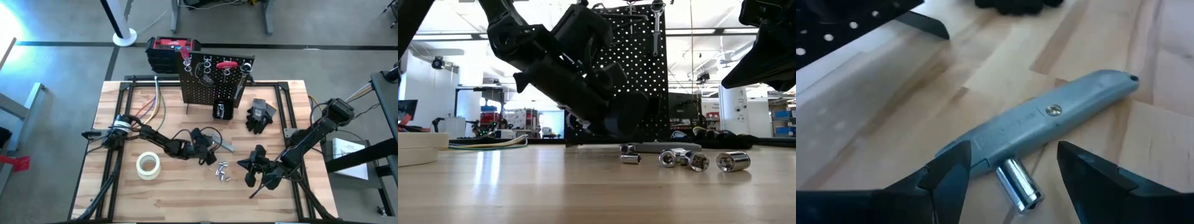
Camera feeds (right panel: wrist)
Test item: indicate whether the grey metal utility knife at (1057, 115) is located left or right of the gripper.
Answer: right
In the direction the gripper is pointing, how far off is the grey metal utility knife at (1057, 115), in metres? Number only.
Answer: 0.022
